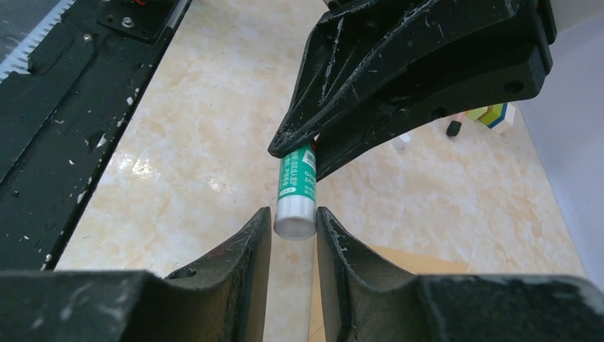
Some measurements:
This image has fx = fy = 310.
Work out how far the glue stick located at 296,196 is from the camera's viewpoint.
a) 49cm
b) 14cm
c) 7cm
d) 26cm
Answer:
b
